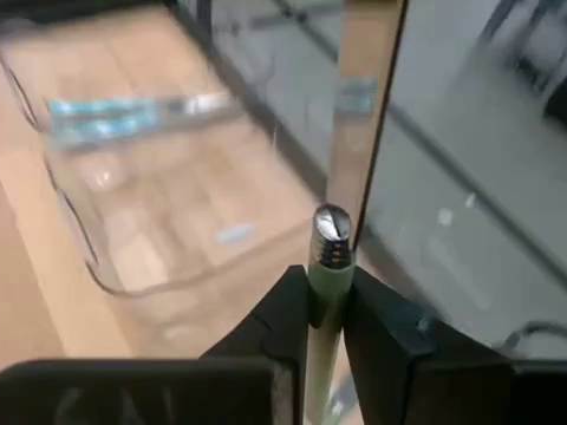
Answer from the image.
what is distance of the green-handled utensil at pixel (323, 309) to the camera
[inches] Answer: ~3.5in.
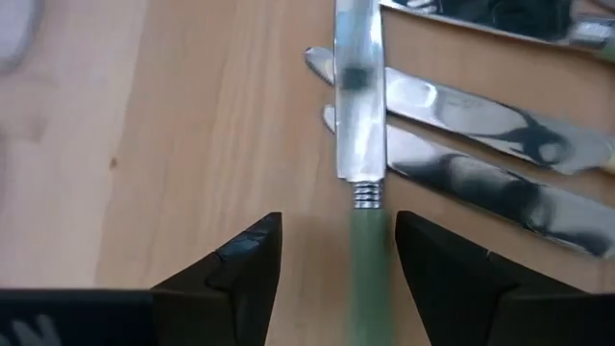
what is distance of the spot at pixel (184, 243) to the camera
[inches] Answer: ~5.1in.
